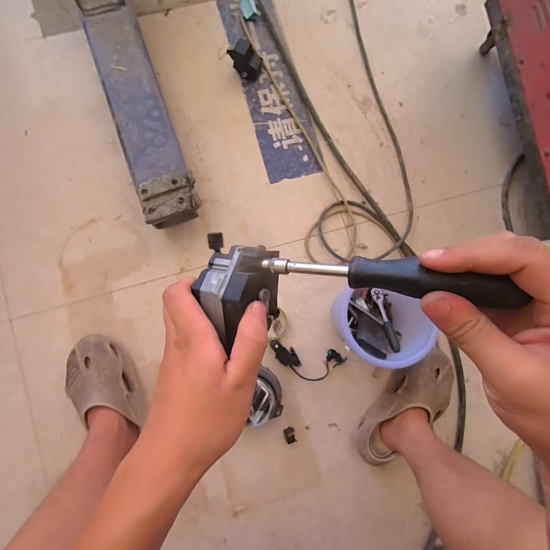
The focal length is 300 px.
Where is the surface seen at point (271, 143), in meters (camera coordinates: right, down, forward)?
(-0.010, -0.330, 0.768)

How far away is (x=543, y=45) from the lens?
0.642 m

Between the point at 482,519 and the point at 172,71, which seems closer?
the point at 482,519

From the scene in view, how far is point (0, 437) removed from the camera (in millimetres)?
668

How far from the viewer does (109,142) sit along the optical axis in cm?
72.5

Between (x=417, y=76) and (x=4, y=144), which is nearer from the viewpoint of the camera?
(x=4, y=144)

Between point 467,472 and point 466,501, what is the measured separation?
5.2cm

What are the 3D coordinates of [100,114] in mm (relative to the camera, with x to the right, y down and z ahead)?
(-416, -384, 728)

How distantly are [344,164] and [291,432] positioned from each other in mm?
656

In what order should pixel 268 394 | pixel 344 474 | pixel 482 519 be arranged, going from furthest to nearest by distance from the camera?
pixel 344 474, pixel 268 394, pixel 482 519

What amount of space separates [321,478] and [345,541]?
0.150 meters

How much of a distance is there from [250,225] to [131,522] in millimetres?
628

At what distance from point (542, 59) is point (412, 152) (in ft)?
0.953

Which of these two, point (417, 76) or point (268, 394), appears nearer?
point (268, 394)

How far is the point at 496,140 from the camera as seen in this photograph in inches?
32.65

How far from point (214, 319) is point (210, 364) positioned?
0.036m

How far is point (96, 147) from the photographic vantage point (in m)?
0.723

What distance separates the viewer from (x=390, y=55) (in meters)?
0.818

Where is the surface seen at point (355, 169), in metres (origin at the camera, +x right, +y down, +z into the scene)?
(0.205, -0.269, 0.779)

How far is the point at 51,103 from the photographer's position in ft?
2.385

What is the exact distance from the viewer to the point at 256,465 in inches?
27.26

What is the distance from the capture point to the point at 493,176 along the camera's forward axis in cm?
81.0

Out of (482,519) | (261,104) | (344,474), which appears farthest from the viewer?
(261,104)
